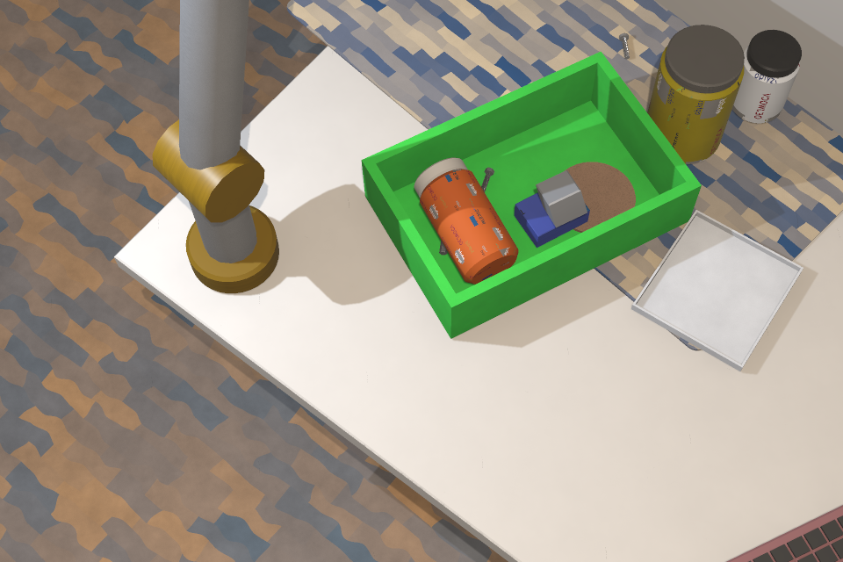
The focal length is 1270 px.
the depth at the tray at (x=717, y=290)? 4.5ft
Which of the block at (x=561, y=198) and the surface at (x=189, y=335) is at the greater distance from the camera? The surface at (x=189, y=335)
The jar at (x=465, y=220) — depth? 4.3ft
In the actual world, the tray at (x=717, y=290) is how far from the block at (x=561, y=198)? 0.7ft
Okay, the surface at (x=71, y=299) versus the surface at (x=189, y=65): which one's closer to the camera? The surface at (x=189, y=65)
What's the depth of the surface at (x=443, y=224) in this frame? 4.4ft
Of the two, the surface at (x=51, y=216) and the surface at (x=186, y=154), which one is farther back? The surface at (x=51, y=216)
